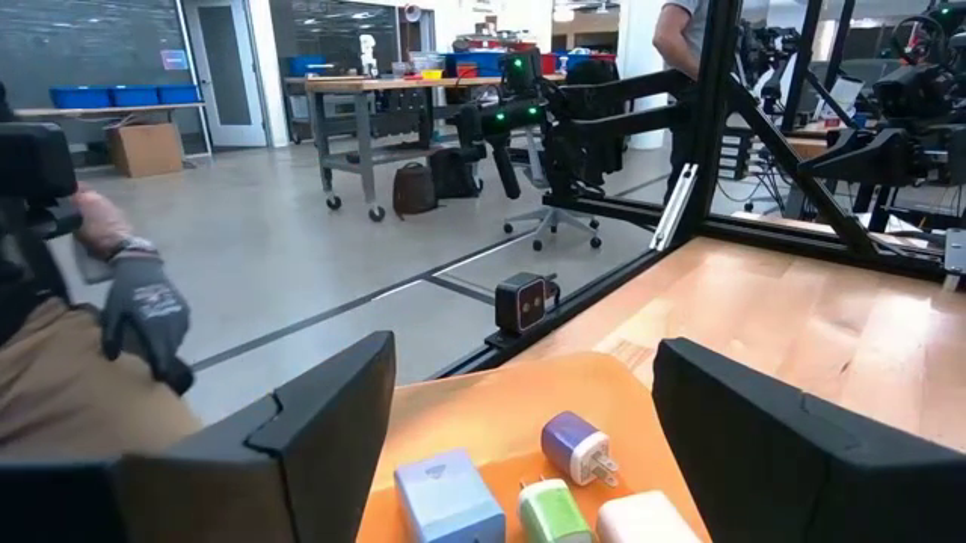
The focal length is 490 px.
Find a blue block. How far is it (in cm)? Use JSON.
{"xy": [455, 512], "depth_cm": 25.2}
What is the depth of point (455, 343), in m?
2.04
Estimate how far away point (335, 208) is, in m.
3.92
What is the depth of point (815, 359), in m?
0.43
